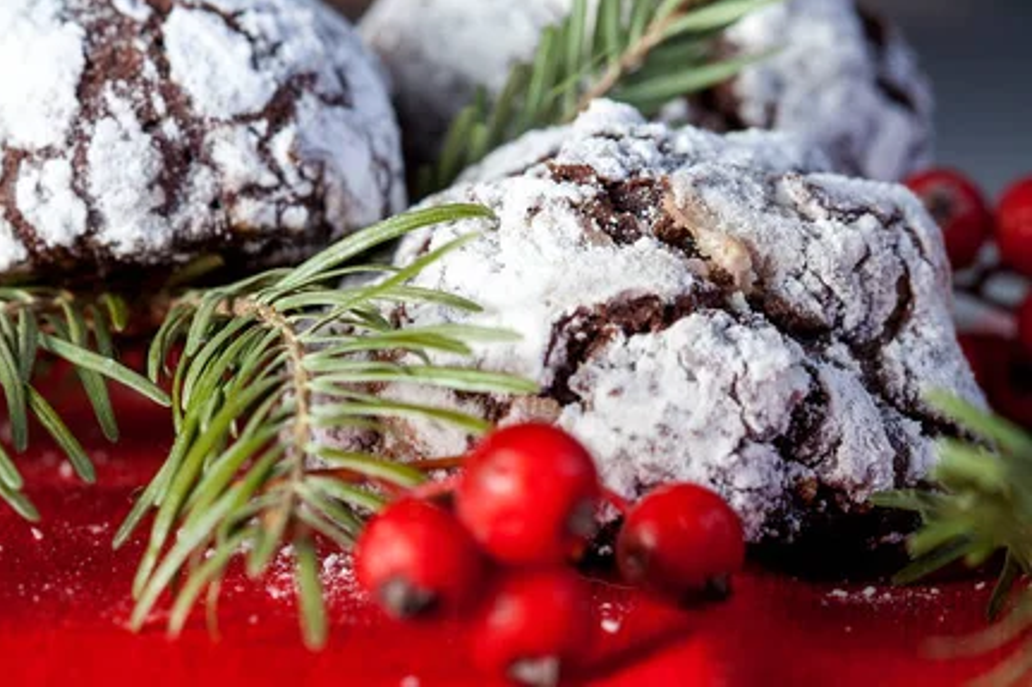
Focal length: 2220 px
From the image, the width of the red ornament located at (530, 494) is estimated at 11 mm.
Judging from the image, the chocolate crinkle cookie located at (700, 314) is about 52 mm long.
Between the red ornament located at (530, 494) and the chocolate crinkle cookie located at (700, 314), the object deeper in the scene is the chocolate crinkle cookie.
